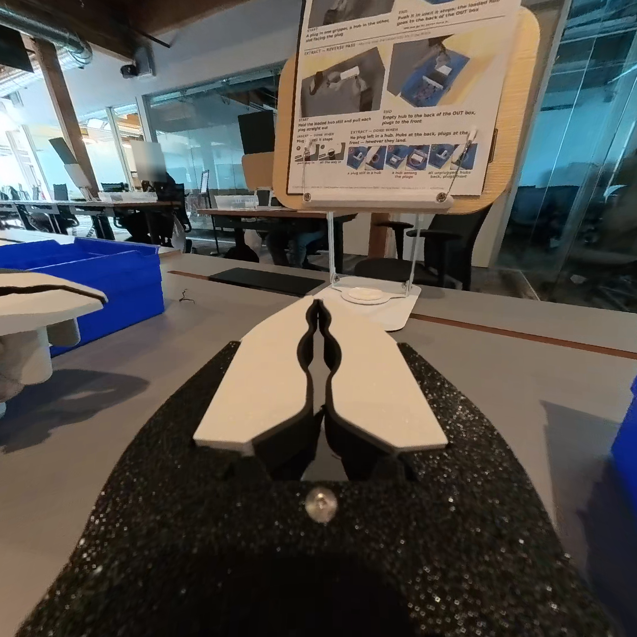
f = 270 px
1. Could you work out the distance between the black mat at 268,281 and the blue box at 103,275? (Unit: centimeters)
29.0 centimeters
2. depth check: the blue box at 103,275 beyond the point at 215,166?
nope
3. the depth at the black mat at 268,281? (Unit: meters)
0.571 meters
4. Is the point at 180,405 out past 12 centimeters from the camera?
nope
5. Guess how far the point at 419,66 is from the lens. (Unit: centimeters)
35.2 centimeters
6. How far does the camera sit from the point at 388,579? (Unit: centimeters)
4.1 centimeters
